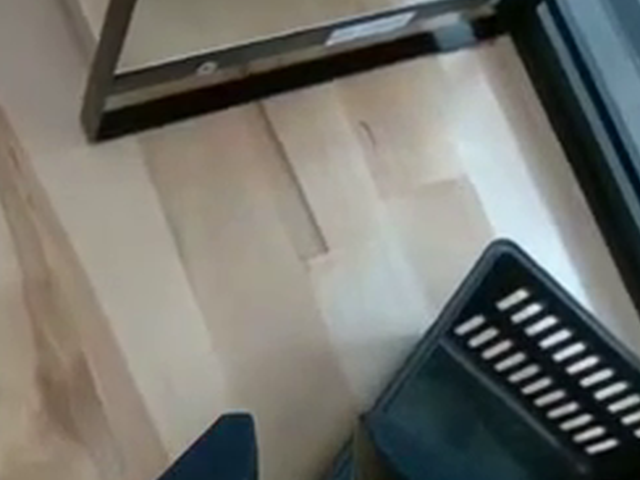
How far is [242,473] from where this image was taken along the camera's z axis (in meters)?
0.084

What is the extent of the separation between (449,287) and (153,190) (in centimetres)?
12.6

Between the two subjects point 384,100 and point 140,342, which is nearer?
point 140,342

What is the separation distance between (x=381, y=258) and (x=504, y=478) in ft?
0.321

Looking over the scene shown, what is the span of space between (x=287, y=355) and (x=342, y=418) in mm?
31

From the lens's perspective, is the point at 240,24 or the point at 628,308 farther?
the point at 628,308

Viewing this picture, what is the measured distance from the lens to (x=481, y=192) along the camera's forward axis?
14.78 inches

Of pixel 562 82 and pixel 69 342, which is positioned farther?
pixel 562 82

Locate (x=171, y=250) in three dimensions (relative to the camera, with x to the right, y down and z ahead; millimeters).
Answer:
(-55, 4, 310)

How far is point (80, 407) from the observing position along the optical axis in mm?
277

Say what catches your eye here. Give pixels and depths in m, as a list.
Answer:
- black basket (562, 415): 0.332 m

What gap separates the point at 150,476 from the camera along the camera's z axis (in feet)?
0.915

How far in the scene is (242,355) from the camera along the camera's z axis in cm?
30.7

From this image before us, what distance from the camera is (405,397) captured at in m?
0.323

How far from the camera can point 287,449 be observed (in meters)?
0.301

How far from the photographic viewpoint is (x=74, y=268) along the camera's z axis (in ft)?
0.964

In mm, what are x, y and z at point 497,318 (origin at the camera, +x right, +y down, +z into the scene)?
(64, 29, 318)

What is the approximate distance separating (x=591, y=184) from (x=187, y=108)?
18.4 cm
